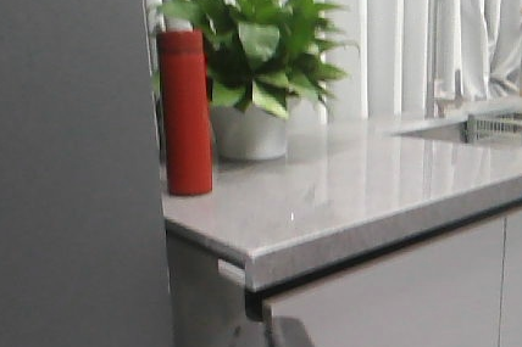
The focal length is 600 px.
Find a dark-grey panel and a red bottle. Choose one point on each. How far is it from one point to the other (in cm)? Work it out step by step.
Dark-grey panel: at (11, 185), depth ≈ 50.7 cm
Red bottle: at (183, 112), depth ≈ 89.3 cm
Gap in the image plane ≈ 14.6 cm
Depth gap = 89.3 − 50.7 = 38.6 cm
Straight-line distance = √(gap in the image plane² + depth gap²) = √(14.6² + 38.6²) = 41.3 cm
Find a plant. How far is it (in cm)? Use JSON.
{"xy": [255, 44], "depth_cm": 104.4}
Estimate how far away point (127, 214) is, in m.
0.587
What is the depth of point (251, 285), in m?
0.694
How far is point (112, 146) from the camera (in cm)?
56.3
